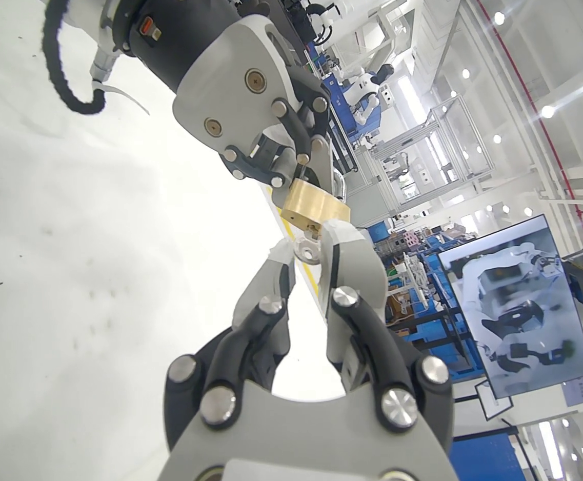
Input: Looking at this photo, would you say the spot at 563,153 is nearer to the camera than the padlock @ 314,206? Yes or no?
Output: no
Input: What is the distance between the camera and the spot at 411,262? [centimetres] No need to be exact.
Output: 298 centimetres
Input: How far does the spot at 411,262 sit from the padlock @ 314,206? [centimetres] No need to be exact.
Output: 320 centimetres
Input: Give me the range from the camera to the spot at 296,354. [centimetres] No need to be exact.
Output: 44 centimetres
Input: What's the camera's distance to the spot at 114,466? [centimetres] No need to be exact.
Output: 18 centimetres
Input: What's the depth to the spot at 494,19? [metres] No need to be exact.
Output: 3.89 metres
